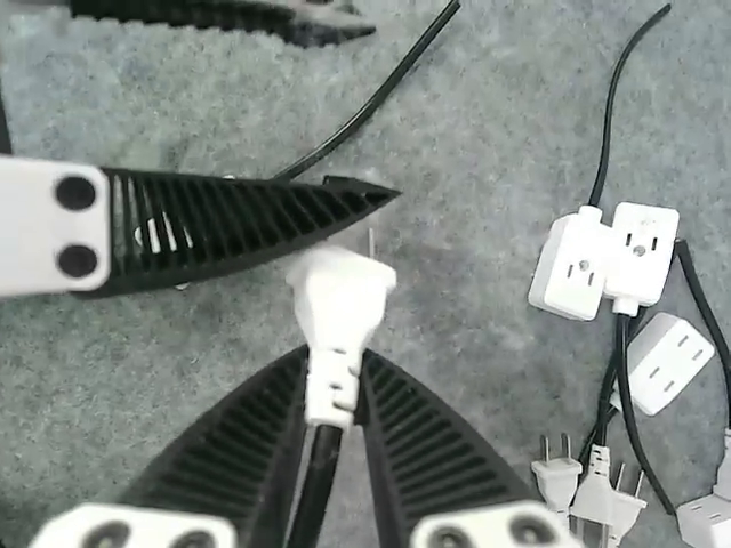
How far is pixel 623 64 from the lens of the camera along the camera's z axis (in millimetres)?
277

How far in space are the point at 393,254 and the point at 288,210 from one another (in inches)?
5.88

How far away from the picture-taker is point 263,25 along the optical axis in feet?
0.795

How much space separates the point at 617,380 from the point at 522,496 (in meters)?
0.214

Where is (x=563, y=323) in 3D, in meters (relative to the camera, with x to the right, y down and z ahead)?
(0.099, 0.026, 0.272)

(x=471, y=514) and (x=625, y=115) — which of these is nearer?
(x=471, y=514)

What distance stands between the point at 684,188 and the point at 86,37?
0.310 meters

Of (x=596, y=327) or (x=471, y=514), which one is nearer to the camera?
(x=471, y=514)

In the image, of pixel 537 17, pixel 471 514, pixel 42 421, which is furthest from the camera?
pixel 537 17

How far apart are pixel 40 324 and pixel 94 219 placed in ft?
0.574

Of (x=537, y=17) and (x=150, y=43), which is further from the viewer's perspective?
(x=537, y=17)

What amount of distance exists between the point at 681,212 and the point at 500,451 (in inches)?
6.50

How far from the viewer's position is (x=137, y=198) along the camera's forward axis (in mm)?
90

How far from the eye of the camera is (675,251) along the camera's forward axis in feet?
0.907

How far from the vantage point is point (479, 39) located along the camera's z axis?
26.4 cm

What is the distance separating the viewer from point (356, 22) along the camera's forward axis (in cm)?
25.1

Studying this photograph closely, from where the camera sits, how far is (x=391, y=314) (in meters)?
0.254

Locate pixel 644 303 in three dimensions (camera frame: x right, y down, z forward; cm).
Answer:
(13.4, 1.4, 25.7)

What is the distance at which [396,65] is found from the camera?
0.255m

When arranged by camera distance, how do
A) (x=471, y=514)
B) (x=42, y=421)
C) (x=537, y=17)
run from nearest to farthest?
1. (x=471, y=514)
2. (x=42, y=421)
3. (x=537, y=17)

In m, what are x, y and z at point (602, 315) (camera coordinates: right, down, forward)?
(0.121, 0.022, 0.277)

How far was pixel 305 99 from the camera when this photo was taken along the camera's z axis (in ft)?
0.808

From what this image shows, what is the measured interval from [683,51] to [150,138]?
0.286 meters
